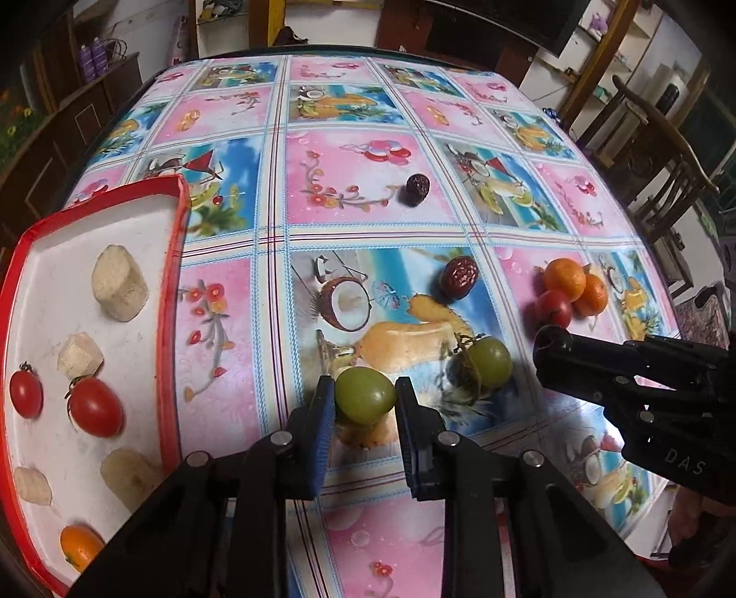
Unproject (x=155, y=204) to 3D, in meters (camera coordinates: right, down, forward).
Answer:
(-0.152, -0.077, 0.154)

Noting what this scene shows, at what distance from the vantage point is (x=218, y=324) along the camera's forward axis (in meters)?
0.139

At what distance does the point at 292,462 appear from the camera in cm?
7.3

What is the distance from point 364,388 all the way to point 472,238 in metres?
0.143

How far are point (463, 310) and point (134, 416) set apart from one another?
20.2 centimetres

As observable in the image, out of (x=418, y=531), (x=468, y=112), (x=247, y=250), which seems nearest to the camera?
(x=418, y=531)

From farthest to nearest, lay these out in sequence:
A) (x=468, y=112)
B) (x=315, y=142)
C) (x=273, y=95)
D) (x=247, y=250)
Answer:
(x=468, y=112), (x=273, y=95), (x=315, y=142), (x=247, y=250)

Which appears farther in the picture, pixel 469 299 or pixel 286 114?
pixel 286 114

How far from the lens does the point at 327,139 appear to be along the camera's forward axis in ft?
0.717

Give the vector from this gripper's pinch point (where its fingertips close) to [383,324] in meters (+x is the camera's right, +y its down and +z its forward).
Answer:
(0.010, -0.028, 0.025)

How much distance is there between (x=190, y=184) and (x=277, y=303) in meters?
0.135

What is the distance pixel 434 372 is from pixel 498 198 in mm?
178

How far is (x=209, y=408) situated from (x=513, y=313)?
0.627 ft

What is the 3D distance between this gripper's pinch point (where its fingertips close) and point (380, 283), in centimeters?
6.3

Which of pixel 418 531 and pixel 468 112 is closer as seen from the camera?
pixel 418 531

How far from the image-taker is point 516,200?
0.231m

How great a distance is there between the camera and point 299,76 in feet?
0.948

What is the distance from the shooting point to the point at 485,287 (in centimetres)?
17.8

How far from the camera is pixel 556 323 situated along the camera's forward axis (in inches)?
6.03

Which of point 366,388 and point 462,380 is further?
point 462,380

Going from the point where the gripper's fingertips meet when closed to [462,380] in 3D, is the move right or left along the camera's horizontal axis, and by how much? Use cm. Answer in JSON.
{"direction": "right", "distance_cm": 5.5}

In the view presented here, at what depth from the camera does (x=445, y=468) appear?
73mm

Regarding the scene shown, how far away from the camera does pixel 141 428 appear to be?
0.342 feet

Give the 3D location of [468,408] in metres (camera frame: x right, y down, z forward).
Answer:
(0.057, 0.053, 0.143)

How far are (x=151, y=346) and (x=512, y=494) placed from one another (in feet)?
0.577

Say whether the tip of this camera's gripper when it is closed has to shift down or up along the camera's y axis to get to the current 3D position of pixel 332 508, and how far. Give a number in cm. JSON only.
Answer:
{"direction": "down", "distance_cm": 6.0}

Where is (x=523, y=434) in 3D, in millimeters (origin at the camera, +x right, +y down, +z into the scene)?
(96, 75, 140)
